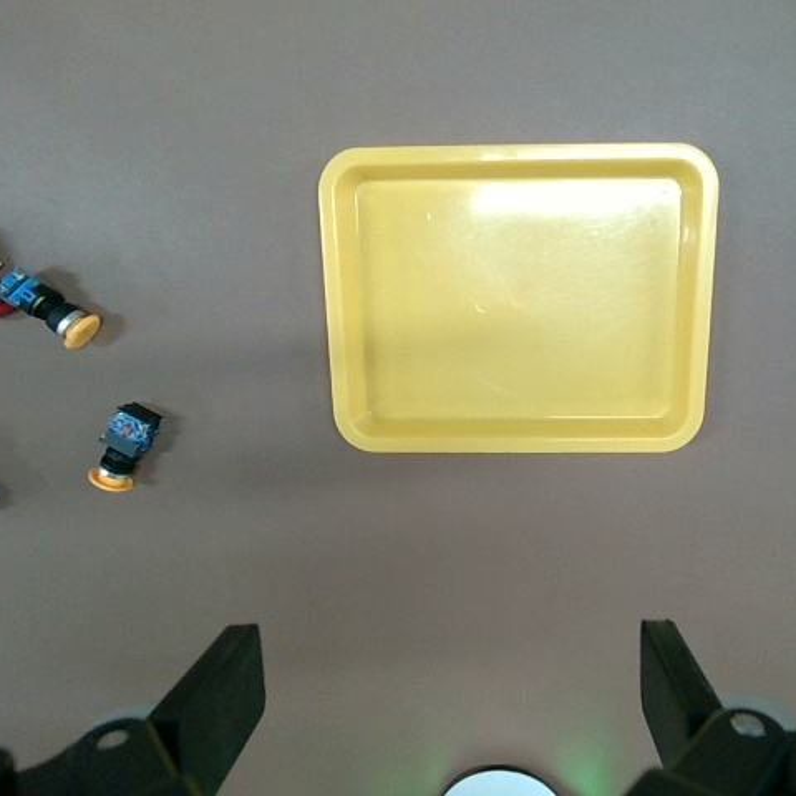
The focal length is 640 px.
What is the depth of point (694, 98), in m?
0.53
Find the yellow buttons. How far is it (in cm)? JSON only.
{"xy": [53, 310], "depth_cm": 56.9}
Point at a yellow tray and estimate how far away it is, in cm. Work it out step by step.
Location: (339, 297)
Edges: (326, 300), (712, 297)
Size in pixels = √((712 − 326)² + (300 − 297)²) = 386 px
True size ≈ 33.3 cm
Depth = focal length × true size ÷ size in pixels = 640 × 33.3 ÷ 386 = 55.2 cm
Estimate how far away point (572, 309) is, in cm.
57.9
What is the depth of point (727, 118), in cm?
53.2
